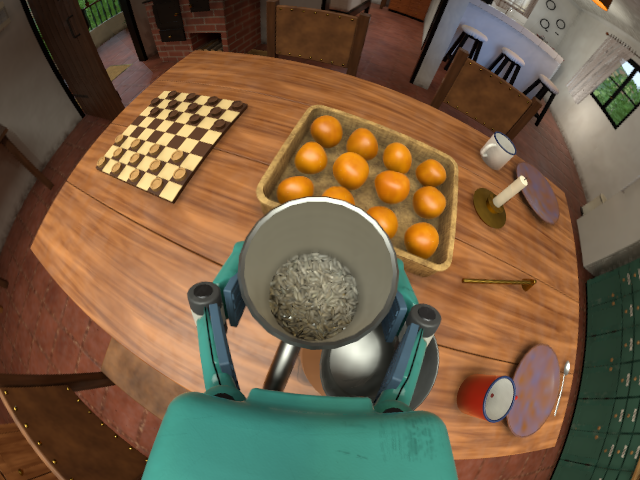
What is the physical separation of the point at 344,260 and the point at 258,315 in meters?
0.09

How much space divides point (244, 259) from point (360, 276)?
8.1 cm

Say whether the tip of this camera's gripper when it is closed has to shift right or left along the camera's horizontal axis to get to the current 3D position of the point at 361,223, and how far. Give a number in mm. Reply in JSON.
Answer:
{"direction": "right", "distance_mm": 23}

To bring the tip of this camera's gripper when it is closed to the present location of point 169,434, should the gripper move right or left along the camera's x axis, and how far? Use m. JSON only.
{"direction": "left", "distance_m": 0.031}

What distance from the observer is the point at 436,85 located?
2031 mm

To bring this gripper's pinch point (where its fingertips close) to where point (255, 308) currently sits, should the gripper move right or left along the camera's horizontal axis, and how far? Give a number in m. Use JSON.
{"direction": "left", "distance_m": 0.025}

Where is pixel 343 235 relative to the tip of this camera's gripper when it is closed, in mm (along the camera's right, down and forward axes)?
(15, -22, 9)

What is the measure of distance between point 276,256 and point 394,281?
7.8 centimetres

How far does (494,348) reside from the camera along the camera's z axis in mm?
370

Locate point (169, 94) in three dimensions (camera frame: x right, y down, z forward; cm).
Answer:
(-41.5, -40.2, 51.0)

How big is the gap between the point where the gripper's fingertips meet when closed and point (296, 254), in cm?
4.2

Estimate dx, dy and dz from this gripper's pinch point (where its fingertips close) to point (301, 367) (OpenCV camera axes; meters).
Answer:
(-0.026, 0.171, 0.201)

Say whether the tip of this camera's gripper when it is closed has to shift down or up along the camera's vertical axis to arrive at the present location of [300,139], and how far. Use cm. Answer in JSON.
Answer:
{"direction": "up", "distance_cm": 22.1}

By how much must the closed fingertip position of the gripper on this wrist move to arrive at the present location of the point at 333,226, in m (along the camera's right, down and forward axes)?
(0.009, -0.027, 0.005)

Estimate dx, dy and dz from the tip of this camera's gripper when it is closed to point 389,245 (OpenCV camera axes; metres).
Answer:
(0.034, -0.017, -0.024)

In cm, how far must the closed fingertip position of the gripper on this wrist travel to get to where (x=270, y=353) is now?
26.4

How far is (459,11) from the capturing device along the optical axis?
112.6 cm

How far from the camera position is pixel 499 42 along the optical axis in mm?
1845

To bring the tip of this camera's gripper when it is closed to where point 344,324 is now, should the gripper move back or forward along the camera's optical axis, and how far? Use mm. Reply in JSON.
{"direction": "forward", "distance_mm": 22}

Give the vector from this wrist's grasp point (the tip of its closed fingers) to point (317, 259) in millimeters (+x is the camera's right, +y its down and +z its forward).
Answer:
(0, -6, 39)
